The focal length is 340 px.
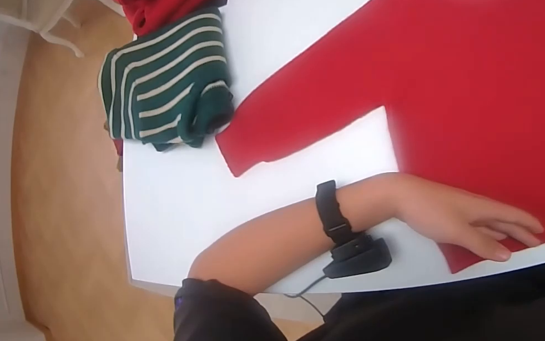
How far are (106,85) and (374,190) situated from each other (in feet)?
1.53

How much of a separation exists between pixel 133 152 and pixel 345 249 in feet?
1.30

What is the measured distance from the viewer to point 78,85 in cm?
163.9

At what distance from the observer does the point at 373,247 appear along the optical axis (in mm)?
337

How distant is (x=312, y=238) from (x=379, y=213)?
0.10 meters

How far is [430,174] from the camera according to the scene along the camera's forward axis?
368mm

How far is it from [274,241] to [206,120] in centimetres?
17.8

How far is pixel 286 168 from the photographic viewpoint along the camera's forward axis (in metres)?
0.44

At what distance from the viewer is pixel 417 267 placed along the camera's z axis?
36.9 cm

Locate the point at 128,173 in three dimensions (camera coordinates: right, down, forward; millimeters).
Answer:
(-256, 13, 566)

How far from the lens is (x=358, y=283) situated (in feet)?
1.30

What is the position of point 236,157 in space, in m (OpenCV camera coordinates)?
(-0.049, -0.016, 0.467)

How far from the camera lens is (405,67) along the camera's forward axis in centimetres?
38.2

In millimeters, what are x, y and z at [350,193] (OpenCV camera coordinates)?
(77, 24, 336)

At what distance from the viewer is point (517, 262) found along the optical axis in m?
0.33

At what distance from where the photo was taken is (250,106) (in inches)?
18.31

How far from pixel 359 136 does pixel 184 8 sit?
331mm
